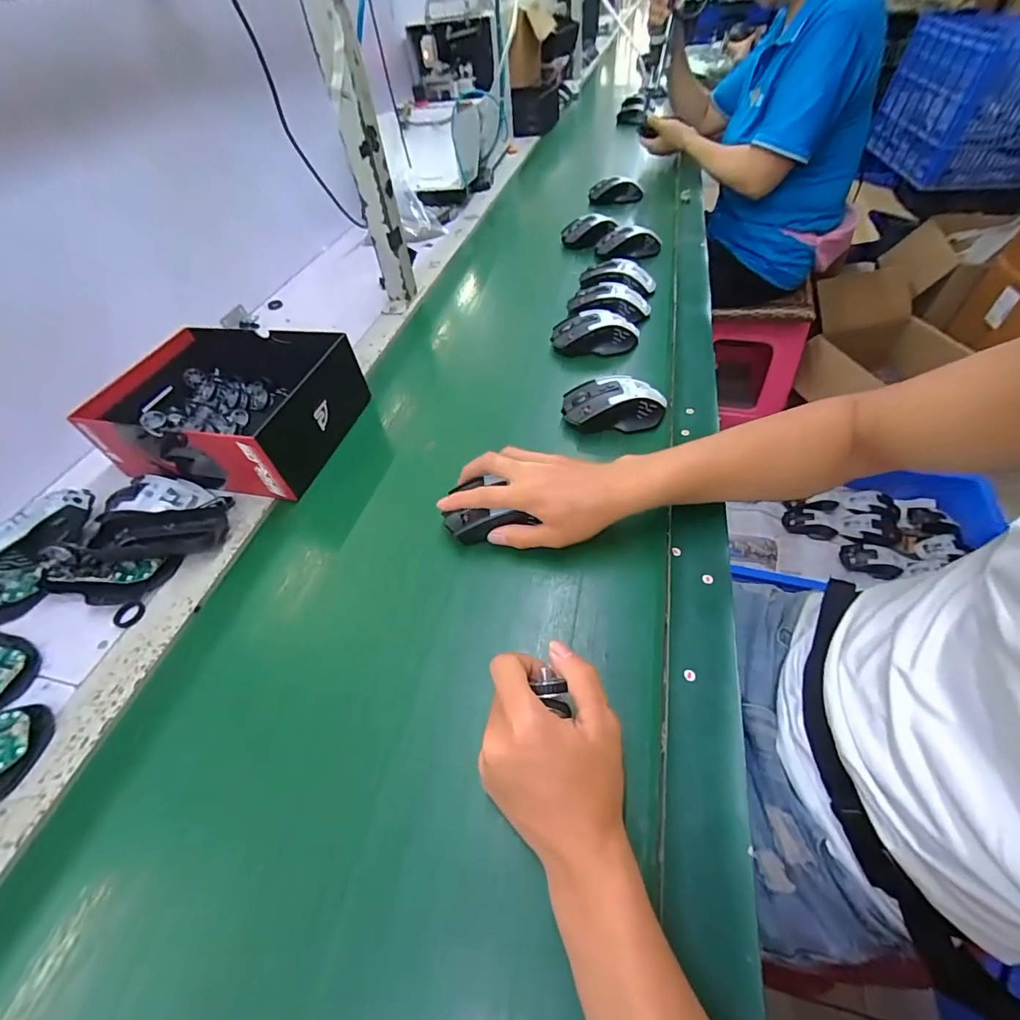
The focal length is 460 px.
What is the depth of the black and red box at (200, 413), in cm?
53.2
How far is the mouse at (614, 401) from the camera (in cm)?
51.4
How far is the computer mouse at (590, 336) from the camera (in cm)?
60.9
